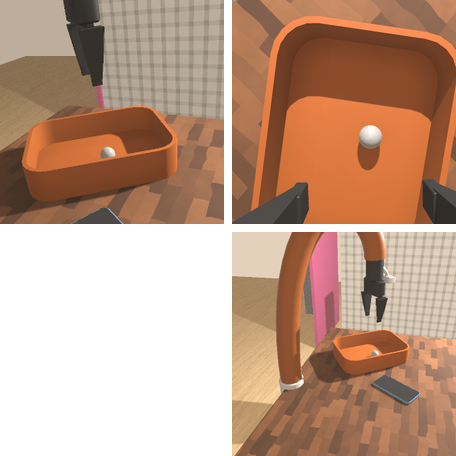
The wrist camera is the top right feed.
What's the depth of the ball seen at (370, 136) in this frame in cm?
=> 28.4 centimetres
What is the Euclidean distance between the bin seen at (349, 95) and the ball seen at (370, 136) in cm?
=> 6.7 centimetres
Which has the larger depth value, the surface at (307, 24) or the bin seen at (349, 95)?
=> the bin seen at (349, 95)
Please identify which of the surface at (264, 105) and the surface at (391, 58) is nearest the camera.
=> the surface at (264, 105)
